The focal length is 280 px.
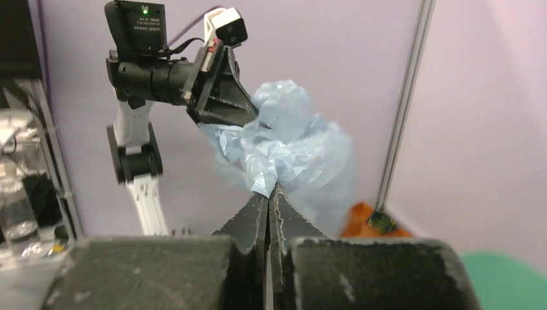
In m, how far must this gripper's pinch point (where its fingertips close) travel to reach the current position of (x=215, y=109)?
0.188

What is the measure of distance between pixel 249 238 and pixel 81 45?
71.9cm

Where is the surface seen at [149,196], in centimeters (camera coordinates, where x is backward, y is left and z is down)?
(-55.3, 24.3, 8.0)

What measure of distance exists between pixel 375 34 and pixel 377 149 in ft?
1.264

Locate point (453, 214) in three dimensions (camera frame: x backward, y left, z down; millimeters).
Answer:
(-809, -530, 172)

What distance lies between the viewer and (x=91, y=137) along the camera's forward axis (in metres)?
0.684

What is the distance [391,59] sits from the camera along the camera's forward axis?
34.11 inches

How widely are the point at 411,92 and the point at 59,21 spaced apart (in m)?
0.966

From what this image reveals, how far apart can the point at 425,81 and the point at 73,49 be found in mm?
944

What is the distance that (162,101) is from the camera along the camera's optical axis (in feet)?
1.192

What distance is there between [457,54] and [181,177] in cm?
84.5

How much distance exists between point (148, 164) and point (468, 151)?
80.6cm

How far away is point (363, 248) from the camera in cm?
3.2

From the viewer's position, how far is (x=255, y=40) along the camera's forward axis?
72.0cm

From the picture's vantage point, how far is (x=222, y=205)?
0.892 m

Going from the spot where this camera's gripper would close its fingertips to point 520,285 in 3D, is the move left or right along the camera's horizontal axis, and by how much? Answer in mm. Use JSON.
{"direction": "right", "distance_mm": 399}

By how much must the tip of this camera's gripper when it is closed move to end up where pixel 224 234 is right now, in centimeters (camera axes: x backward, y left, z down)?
(7.0, 1.2, 0.6)

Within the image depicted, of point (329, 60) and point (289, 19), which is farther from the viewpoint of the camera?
point (329, 60)

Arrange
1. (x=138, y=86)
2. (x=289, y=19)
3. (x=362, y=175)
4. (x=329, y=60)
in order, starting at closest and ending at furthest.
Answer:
1. (x=138, y=86)
2. (x=289, y=19)
3. (x=329, y=60)
4. (x=362, y=175)

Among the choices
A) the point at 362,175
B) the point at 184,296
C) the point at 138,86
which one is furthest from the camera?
the point at 362,175

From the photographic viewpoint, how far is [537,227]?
0.615 metres

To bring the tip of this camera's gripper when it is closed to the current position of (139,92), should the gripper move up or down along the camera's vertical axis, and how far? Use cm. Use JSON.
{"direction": "up", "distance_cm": 10.0}

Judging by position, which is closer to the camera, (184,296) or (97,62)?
(184,296)

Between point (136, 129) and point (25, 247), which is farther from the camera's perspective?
point (25, 247)

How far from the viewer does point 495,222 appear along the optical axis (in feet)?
2.287

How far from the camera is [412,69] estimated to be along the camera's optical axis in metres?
0.883

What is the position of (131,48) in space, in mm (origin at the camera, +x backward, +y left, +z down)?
(-329, 168, -127)
